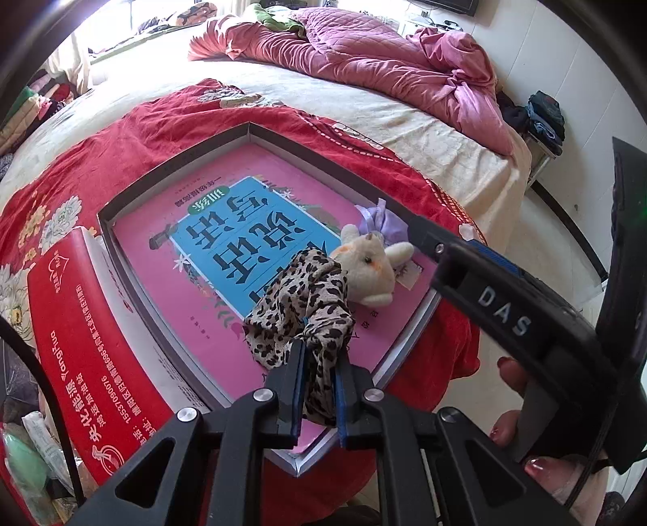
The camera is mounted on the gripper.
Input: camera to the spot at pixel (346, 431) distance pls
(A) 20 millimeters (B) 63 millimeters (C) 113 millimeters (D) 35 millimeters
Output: B
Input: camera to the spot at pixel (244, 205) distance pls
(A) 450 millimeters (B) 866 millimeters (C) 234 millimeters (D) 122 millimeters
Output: C
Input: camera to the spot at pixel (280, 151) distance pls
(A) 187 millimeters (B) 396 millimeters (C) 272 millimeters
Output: C
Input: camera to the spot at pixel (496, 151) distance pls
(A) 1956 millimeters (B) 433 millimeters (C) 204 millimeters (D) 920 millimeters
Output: B
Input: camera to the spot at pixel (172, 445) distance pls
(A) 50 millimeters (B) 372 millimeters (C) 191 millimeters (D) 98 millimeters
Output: A
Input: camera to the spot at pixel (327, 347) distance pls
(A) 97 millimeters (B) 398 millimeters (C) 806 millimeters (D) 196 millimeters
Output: A
